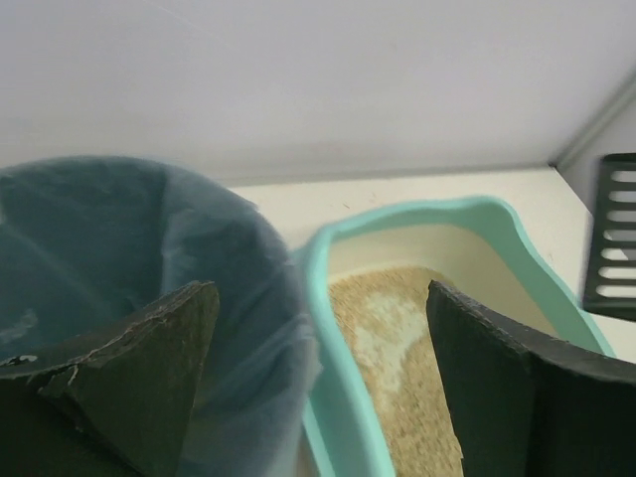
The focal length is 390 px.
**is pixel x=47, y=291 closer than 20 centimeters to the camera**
No.

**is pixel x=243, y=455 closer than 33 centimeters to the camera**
Yes.

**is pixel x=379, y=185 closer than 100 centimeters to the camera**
Yes.

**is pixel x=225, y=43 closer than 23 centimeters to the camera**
No.

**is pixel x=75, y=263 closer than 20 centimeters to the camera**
No.

